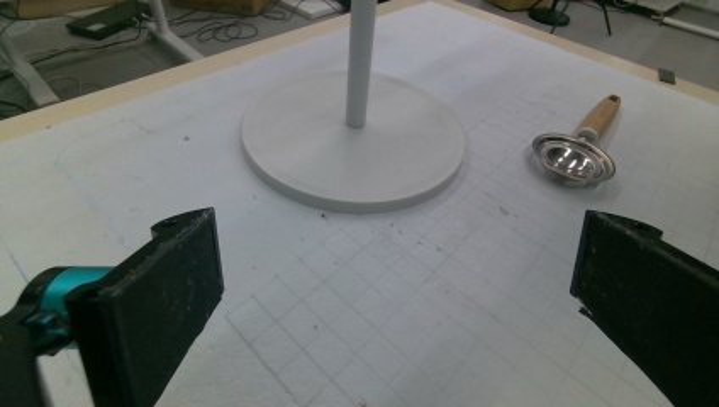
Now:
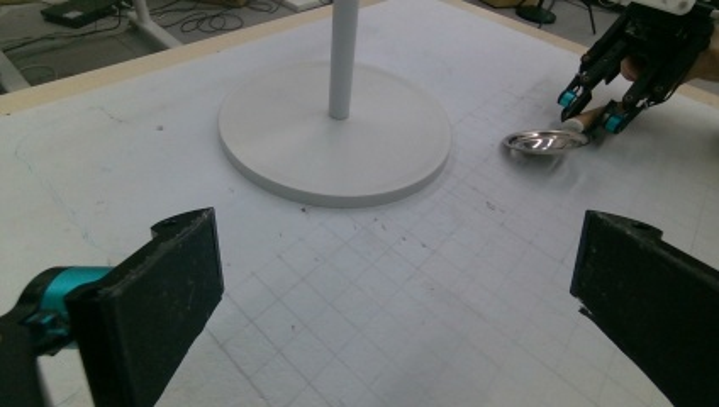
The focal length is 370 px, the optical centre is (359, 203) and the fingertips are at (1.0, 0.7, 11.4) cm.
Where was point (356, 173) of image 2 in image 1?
[373, 180]
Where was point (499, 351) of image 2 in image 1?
[513, 352]
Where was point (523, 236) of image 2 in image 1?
[537, 241]
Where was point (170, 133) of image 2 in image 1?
[196, 143]
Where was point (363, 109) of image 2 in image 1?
[379, 118]
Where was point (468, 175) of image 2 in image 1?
[482, 181]
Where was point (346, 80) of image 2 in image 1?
[363, 89]
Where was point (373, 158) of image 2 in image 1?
[389, 165]
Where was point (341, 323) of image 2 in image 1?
[361, 323]
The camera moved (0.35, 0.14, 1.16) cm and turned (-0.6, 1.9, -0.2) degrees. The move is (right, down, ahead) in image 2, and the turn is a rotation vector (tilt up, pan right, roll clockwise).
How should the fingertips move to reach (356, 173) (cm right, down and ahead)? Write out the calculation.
In image 1: (373, 180)
Lens distortion: small
Corrected for the turn = (373, 180) rotated by (0.6, -1.9, 0.2) degrees = (361, 176)
Parallax in x = 361 − 356 = 5 px, too small to triangulate
Estimated depth ≈ 28.5 cm
Right of the camera = (x − centre x) × depth / focal length = (356 − 359) × 28.5 / 370 = -0.2 cm
Down from the camera = (y − centre y) × depth / focal length = (173 − 203) × 28.5 / 370 = -2.3 cm
Offset = (right, down, depth) − fingertips = (-0.2, -2.3, 28.5) − (1.0, 0.7, 11.4) = (-1.2, -3.0, 17.1) cm
Is that point where the fingertips would close? no
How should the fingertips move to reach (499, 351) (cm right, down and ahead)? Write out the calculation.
In image 1: (513, 352)
Lens distortion: small
Corrected for the turn = (513, 352) rotated by (0.6, -1.9, 0.2) degrees = (498, 346)
Parallax in y = 346 − 351 = -5 px, too small to triangulate
Estimated depth ≈ 21.2 cm
Right of the camera = (x − centre x) × depth / focal length = (499 − 359) × 21.2 / 370 = 8.0 cm
Down from the camera = (y − centre y) × depth / focal length = (351 − 203) × 21.2 / 370 = 8.5 cm
Offset = (right, down, depth) − fingertips = (8.0, 8.5, 21.2) − (1.0, 0.7, 11.4) = (7.0, 7.8, 9.8) cm
Is that point where the fingertips would close? no
